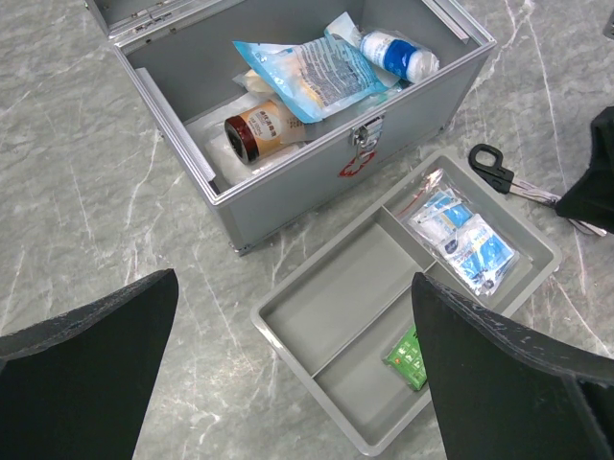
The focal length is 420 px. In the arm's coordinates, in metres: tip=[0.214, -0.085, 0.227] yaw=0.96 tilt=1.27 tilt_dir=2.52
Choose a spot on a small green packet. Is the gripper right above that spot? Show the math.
Small green packet: at (405, 359)
Going straight down, the gripper lands at: (293, 349)
Error right in the image ~ 0.091 m
Error up in the image ~ -0.010 m
Image right, in the arm's axes = (cos(yaw), sin(yaw)) = (cos(0.96), sin(0.96)) = (0.574, 0.819)
Image up, in the arm's axes = (-sin(yaw), cos(yaw)) = (-0.819, 0.574)
Move = error right * image right + error up * image up = 0.091 * (0.574, 0.819) + (-0.010) * (-0.819, 0.574) = (0.060, 0.069) m
Target = tip + move = (0.214, -0.085) + (0.060, 0.069) = (0.274, -0.016) m
Distance to move = sqrt(0.060**2 + 0.069**2) = 0.091 m
Lined up (within 0.02 m)? 0.091 >= 0.02, so no
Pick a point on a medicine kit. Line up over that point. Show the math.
Medicine kit: at (174, 37)
Going straight down, the gripper lands at: (293, 349)
Error right in the image ~ -0.102 m
Error up in the image ~ 0.230 m
Image right, in the arm's axes = (cos(yaw), sin(yaw)) = (cos(0.96), sin(0.96)) = (0.574, 0.819)
Image up, in the arm's axes = (-sin(yaw), cos(yaw)) = (-0.819, 0.574)
Move = error right * image right + error up * image up = -0.102 * (0.574, 0.819) + 0.230 * (-0.819, 0.574) = (-0.247, 0.048) m
Target = tip + move = (0.214, -0.085) + (-0.247, 0.048) = (-0.033, -0.037) m
Distance to move = sqrt((-0.247)**2 + 0.048**2) = 0.252 m
Lined up to begin with (within 0.02 m)? 0.252 >= 0.02, so no
